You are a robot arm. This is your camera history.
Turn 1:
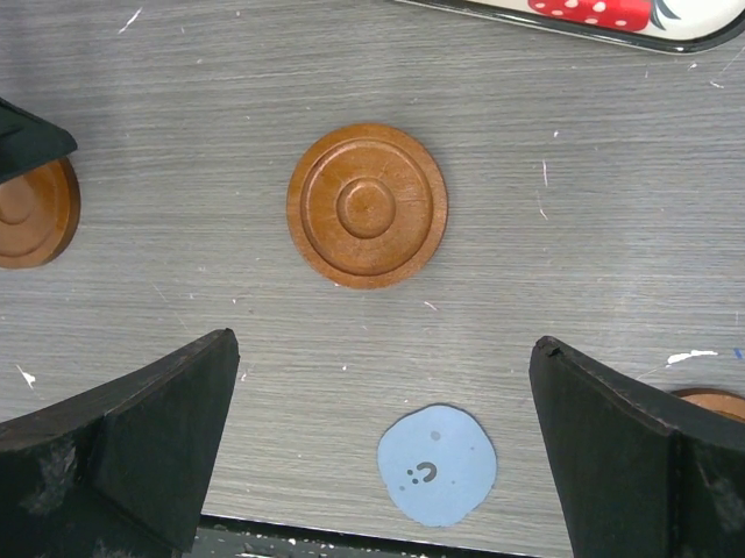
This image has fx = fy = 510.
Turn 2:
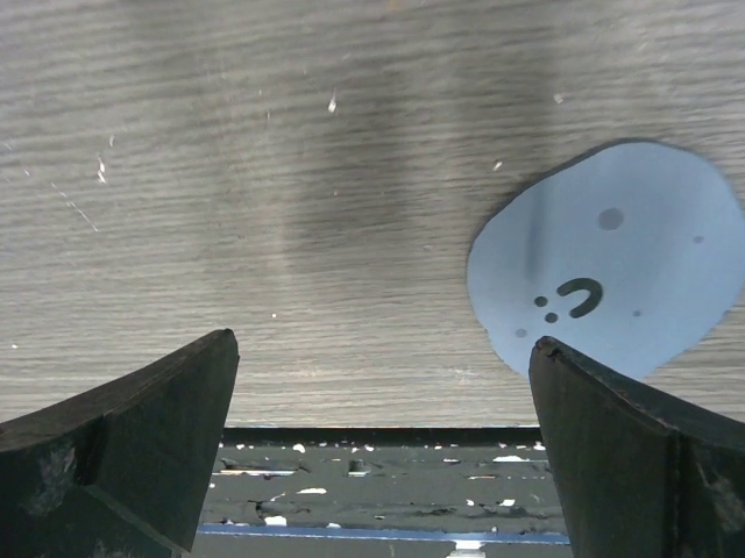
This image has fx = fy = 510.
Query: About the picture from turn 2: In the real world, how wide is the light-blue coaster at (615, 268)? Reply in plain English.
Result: 0.085 m
